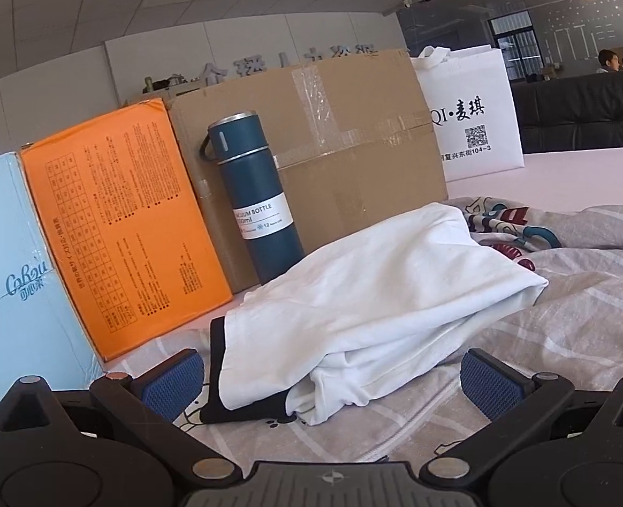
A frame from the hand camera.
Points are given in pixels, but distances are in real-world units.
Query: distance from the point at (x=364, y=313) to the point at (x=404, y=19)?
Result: About 6.512 metres
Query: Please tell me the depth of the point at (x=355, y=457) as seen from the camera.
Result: About 0.195 metres
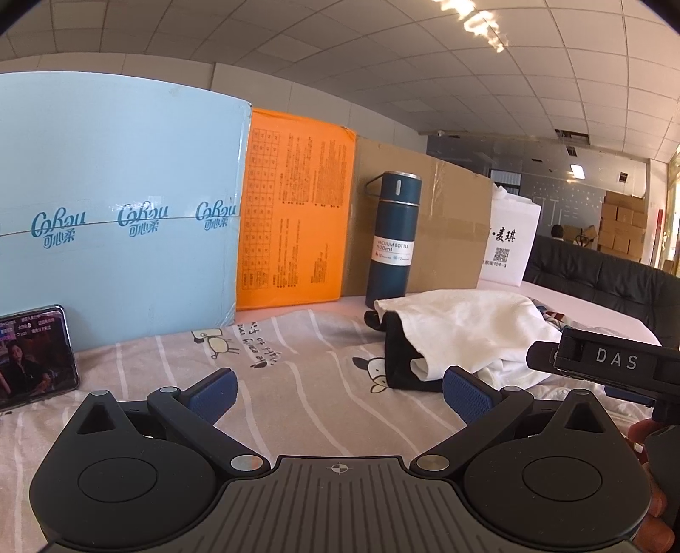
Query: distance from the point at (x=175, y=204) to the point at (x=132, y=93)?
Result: About 0.125 metres
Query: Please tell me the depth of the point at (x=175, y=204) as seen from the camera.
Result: About 0.277 metres
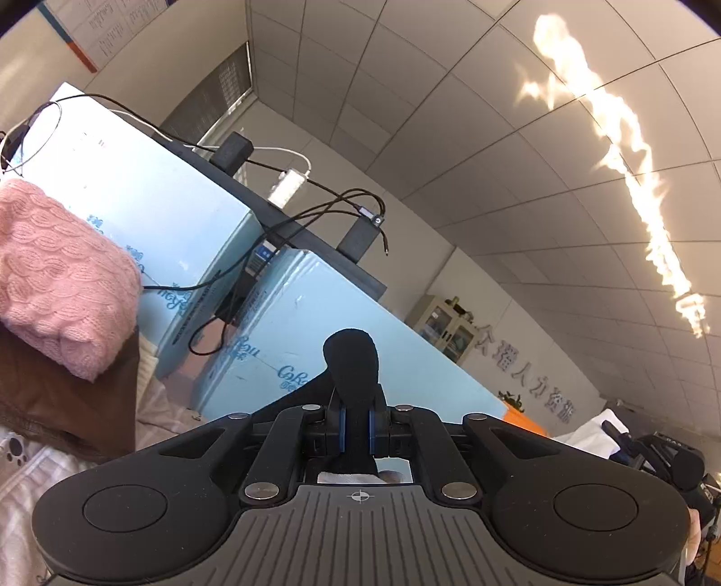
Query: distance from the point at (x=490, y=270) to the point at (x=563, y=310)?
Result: About 1.153 metres
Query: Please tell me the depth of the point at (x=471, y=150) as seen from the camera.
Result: About 2.435 metres
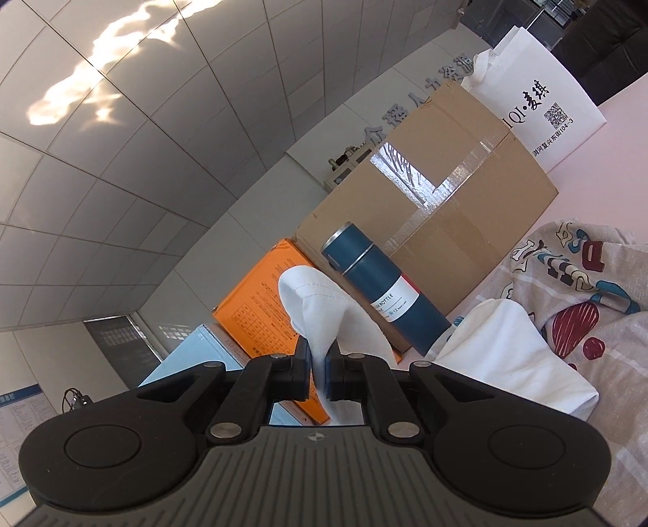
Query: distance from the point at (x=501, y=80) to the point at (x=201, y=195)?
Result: About 3.443 metres
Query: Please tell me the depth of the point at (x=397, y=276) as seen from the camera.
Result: About 0.403 metres
